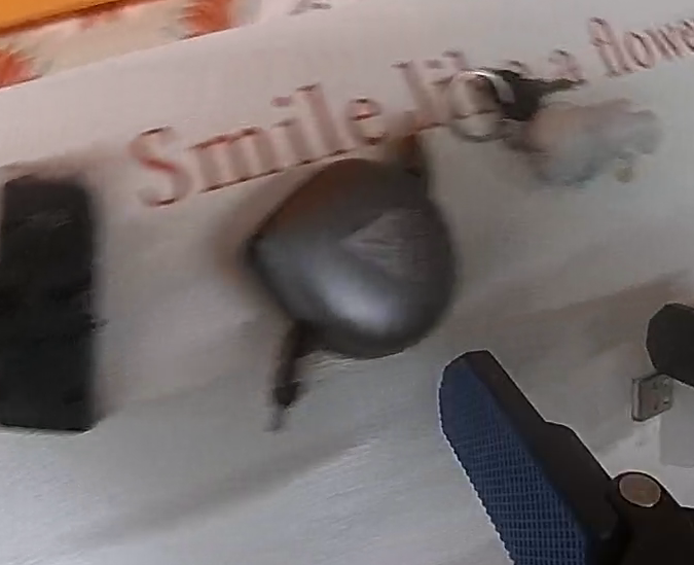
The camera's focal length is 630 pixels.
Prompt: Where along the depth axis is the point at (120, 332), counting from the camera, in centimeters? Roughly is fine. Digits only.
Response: 17

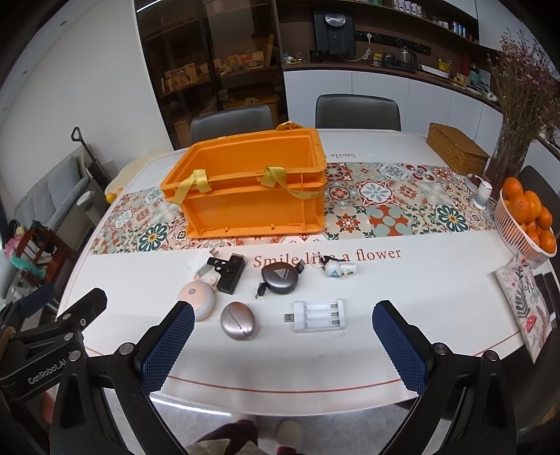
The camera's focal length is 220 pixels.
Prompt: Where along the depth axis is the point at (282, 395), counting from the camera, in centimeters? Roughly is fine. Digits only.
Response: 24

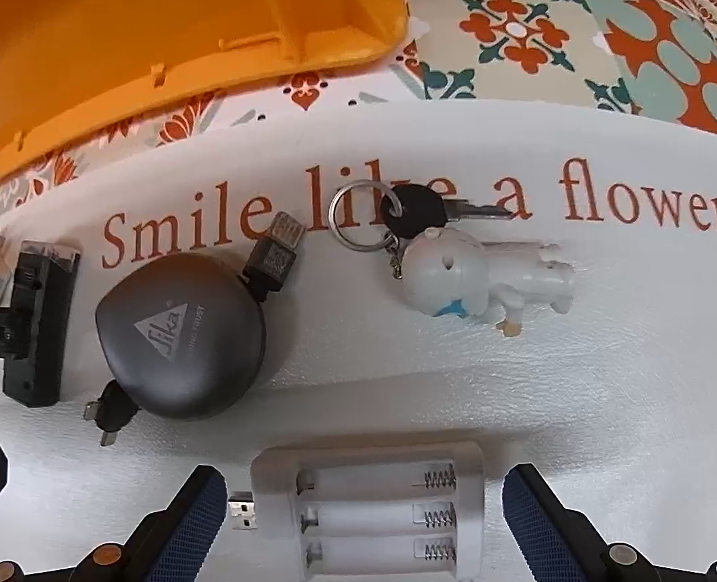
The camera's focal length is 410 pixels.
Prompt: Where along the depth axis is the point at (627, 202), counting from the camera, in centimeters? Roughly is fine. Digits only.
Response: 13

